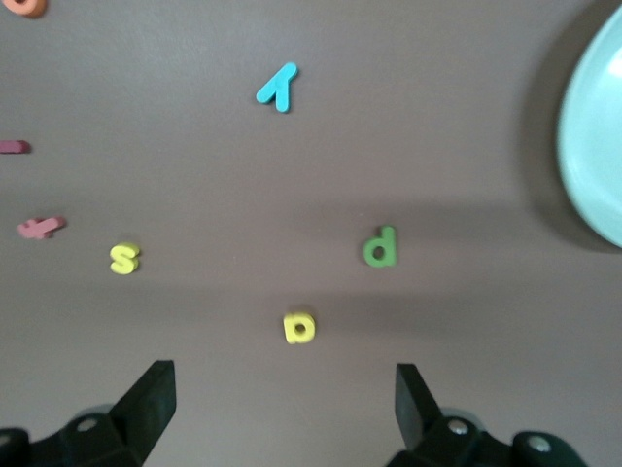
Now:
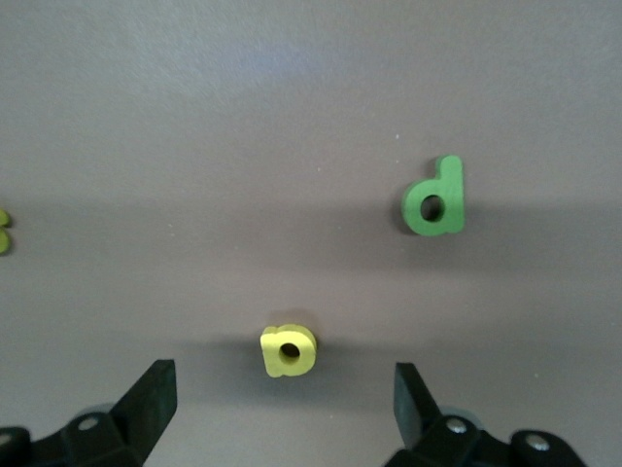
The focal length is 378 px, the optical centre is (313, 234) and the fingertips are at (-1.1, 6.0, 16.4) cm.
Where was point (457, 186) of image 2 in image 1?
[392, 242]
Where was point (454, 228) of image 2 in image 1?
[391, 263]
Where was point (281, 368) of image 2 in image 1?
[295, 338]
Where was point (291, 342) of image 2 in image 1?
[301, 323]
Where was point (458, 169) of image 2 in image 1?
[392, 234]
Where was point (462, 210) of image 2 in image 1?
[395, 255]
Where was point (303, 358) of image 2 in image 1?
[308, 332]
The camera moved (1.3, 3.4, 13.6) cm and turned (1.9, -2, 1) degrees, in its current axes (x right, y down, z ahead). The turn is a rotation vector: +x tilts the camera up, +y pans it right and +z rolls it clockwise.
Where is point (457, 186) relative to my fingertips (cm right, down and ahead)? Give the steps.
In image 1: (392, 242)
Lens distortion: small
With the camera's turn undone = (392, 242) rotated by (-1.9, 2, -1) degrees = (406, 253)
Disparity in y = 253 - 186 = 67 px
Pixels from centre = 253 - 234 = 19 px
Depth = (focal length * move down - pixels from centre * move ahead) / disparity = (378 * 3.4 - 19 * 13.6) / 67 = (1285.2 - 258.4) / 67 = 1026.8 / 67 = 15.3 cm
Right of the camera = (x - centre x) * depth / focal length = (457 - 313) * 15.3 / 378 = 5.8 cm
Down from the camera = (y - centre y) * depth / focal length = (186 - 234) * 15.3 / 378 = -1.9 cm
From the fingertips = (right, down, depth) - fingertips = (5.8, -1.9, 15.3) - (-1.1, 6.0, 16.4) = (6.9, -7.9, -1.1) cm
Between the fingers? no
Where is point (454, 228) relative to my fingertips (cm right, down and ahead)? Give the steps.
In image 1: (391, 263)
Lens distortion: small
With the camera's turn undone = (391, 263) rotated by (-1.9, 2, -1) degrees = (406, 274)
Disparity in x = 406 - 454 = -48 px
Pixels from centre = 406 - 313 = 93 px
Depth = (focal length * move right - pixels from centre * move ahead) / disparity = (378 * 1.3 - 93 * 13.6) / (-48) = (491.4 - 1264.8) / (-48) = -773.4 / (-48) = 16.1 cm
Right of the camera = (x - centre x) * depth / focal length = (454 - 313) * 16.1 / 378 = 6.0 cm
Down from the camera = (y - centre y) * depth / focal length = (228 - 234) * 16.1 / 378 = -0.3 cm
From the fingertips = (right, down, depth) - fingertips = (6.0, -0.3, 16.1) - (-1.1, 6.0, 16.4) = (7.1, -6.3, -0.3) cm
Between the fingers? no
